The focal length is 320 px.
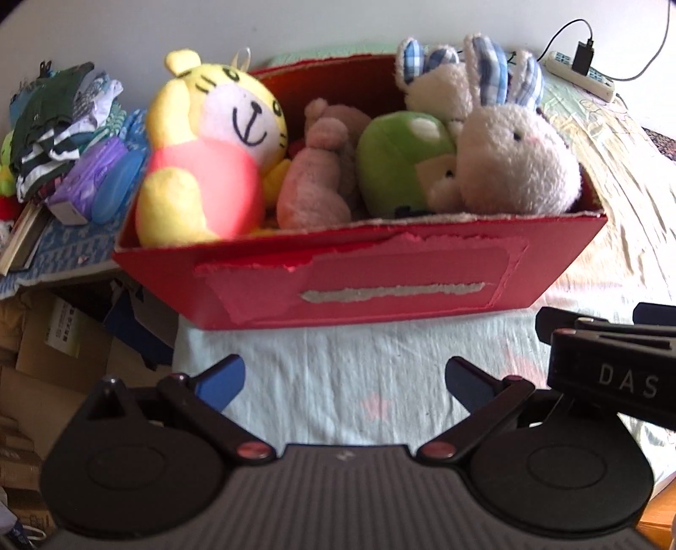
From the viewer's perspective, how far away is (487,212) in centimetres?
14.9

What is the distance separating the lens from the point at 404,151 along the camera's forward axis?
182 mm

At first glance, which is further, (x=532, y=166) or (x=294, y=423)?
(x=294, y=423)

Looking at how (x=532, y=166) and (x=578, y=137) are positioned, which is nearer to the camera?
(x=532, y=166)

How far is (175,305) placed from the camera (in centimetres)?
20.7

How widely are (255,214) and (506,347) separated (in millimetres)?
218

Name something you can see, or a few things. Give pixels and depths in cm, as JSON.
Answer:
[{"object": "yellow tiger plush", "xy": [211, 148], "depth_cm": 17.2}, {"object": "red cardboard box", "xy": [359, 279], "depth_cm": 17.9}, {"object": "pink-brown plush", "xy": [317, 178], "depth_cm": 18.4}, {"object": "green plush", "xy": [401, 156], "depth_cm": 18.2}]

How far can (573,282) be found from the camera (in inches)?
9.77

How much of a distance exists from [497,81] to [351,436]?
25.5cm

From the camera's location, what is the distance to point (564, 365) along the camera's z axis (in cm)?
7.6

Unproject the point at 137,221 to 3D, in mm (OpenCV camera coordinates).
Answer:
(-111, -32, 136)

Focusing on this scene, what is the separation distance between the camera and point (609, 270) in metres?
0.25

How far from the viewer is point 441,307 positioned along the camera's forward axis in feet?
0.74

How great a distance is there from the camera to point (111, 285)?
69.6 centimetres

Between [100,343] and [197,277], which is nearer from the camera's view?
[197,277]

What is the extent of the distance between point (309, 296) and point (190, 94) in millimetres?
157

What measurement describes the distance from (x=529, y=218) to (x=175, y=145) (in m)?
0.20

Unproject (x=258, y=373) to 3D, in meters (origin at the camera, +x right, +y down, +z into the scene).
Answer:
(-0.072, 0.074, 0.239)
